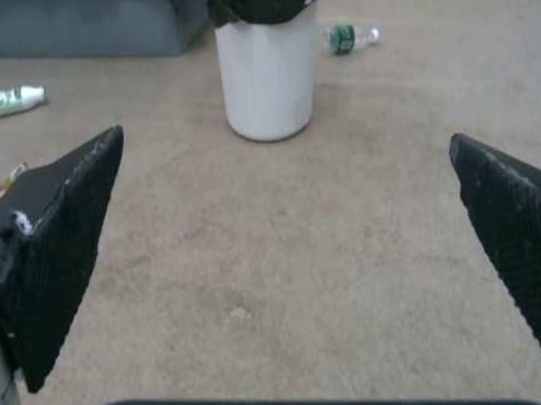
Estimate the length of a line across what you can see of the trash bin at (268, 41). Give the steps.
True size ≈ 21.2 cm
Endpoints: (216, 34), (318, 48)
Size in pixels = √((318 - 216)² + (48 - 34)²) = 103 px
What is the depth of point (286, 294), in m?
0.547
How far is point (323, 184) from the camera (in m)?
0.714
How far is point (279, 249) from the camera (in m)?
0.609
